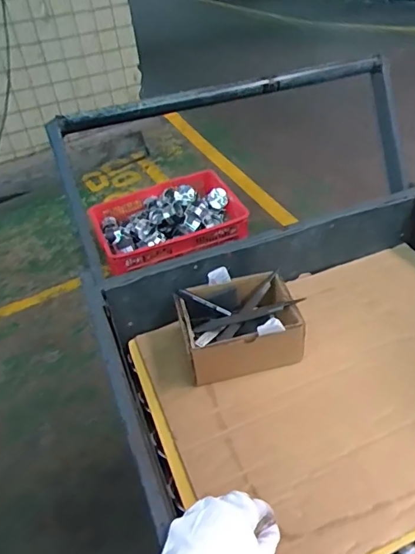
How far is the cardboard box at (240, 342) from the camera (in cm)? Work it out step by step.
Opposite edges: (184, 341), (301, 313)
Real size ≈ 21.3 cm
Apparent size = √((301 − 184)² + (341 − 313)²) = 120 px
Focal length ≈ 450 px
Depth = focal length × real size / apparent size = 450 × 21.3 / 120 = 79.9 cm
